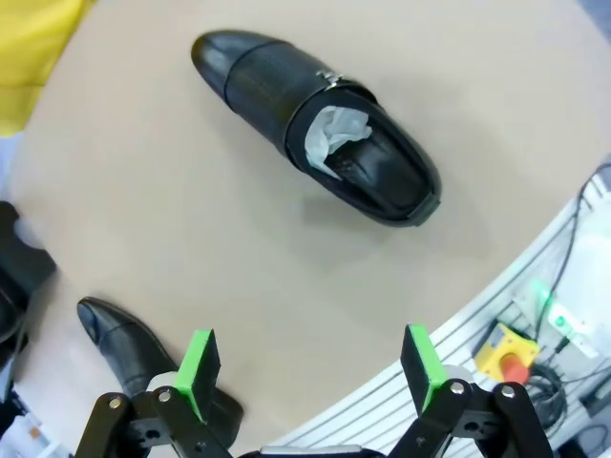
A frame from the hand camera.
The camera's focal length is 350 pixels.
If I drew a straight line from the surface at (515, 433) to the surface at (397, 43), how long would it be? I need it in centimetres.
Roughly 32.9 cm
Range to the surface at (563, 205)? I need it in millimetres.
Roughly 295 mm
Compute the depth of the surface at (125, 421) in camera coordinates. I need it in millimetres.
Roughly 80 mm
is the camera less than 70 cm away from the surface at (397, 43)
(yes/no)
Yes
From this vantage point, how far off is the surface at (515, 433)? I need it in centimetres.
Roughly 6.8 cm
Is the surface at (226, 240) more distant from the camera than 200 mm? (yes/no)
Yes
